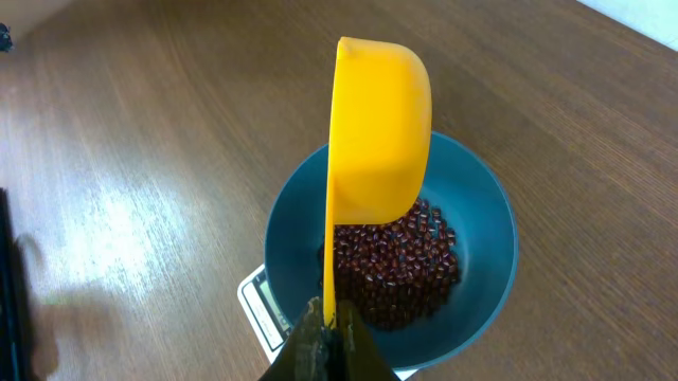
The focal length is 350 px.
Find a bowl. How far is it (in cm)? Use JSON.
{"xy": [462, 188], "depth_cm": 26.4}
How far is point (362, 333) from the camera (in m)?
0.071
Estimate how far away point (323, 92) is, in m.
0.429
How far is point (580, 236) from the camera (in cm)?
29.3
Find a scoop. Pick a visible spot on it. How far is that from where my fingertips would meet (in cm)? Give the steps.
Where the fingertips would meet: at (335, 315), depth ~ 9.5 cm
Scoop: at (379, 121), depth ~ 9.6 cm
Forward = object depth - fingertip depth = 9.6 - 9.5 = 0.1 cm
Right of the fingertips ~ 1.2 cm
Down from the fingertips ~ -5.4 cm
Straight-line distance = sqrt(forward**2 + right**2 + down**2) = sqrt(0.1**2 + 1.2**2 + (-5.4)**2) = 5.5 cm
